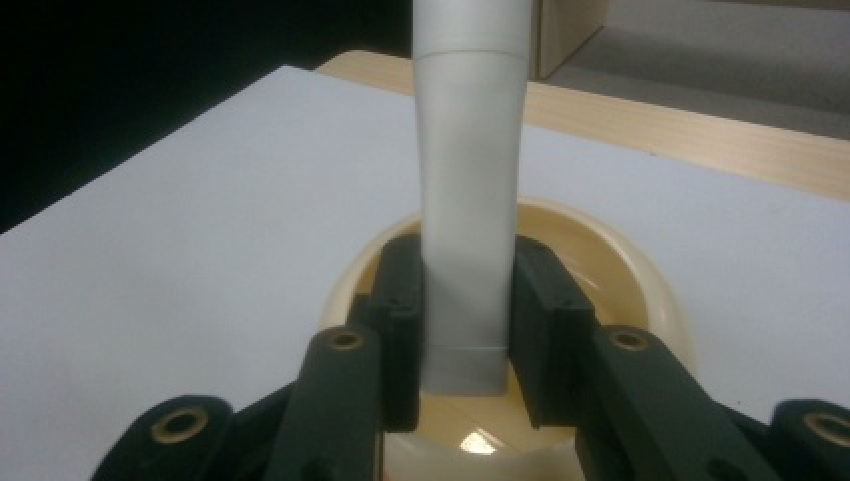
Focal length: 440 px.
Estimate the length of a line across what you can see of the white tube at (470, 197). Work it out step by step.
Real span ≈ 1.9 cm
Opposite edges: (423, 197), (516, 197)
Span in pixels = 516 - 423 = 93 px
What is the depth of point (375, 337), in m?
0.071
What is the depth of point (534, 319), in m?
0.079
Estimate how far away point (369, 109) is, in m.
0.394
